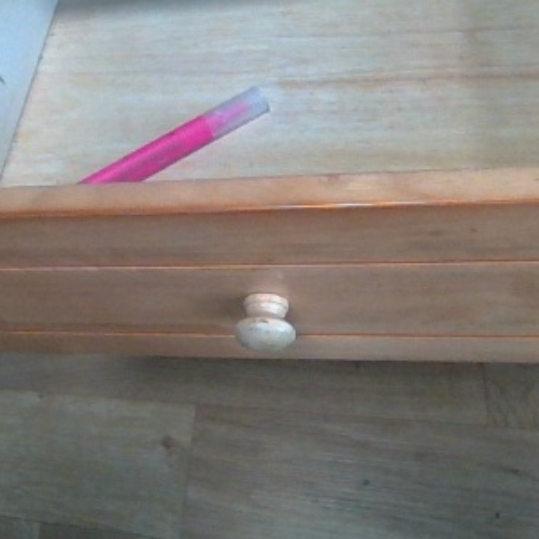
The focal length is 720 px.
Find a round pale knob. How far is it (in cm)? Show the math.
Position in the image: (264, 332)
Opposite edges: (265, 294), (265, 350)
Span in the image = 350 - 294 = 56 px
Actual span ≈ 2.2 cm
Distance = focal length * actual span / span in the image = 720 * 2.2 / 56 = 28.3 cm
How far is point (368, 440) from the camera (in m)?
0.58
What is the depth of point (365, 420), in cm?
59.2
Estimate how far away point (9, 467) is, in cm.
64.1
